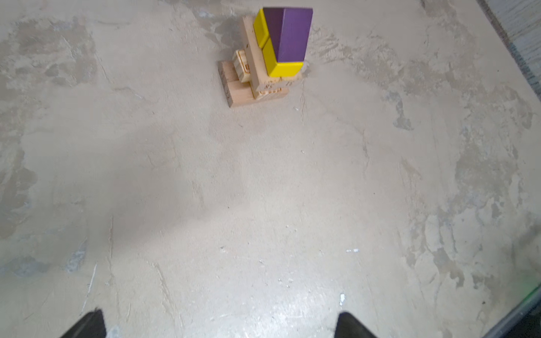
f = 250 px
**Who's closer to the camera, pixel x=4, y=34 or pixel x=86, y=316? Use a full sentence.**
Depth-wise, of pixel x=4, y=34 and pixel x=86, y=316, the nearer is pixel x=86, y=316.

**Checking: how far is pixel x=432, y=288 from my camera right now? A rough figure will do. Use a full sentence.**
The camera is separated from pixel x=432, y=288 by 35 centimeters.

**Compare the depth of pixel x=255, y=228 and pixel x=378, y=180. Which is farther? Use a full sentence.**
When pixel x=255, y=228 and pixel x=378, y=180 are compared by camera distance, the farther is pixel x=378, y=180.

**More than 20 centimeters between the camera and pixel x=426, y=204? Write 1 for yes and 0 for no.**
1

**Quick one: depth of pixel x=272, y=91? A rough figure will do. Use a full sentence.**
Pixel x=272, y=91 lies at roughly 29 centimeters from the camera.

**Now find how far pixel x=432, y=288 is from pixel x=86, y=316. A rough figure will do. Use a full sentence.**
Pixel x=86, y=316 and pixel x=432, y=288 sit about 38 centimeters from each other.

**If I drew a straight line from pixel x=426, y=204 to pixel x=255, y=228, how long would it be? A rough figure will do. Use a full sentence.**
The distance separating pixel x=426, y=204 and pixel x=255, y=228 is roughly 24 centimeters.

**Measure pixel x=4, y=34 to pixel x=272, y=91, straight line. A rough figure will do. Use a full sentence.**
Pixel x=4, y=34 and pixel x=272, y=91 sit about 29 centimeters from each other.

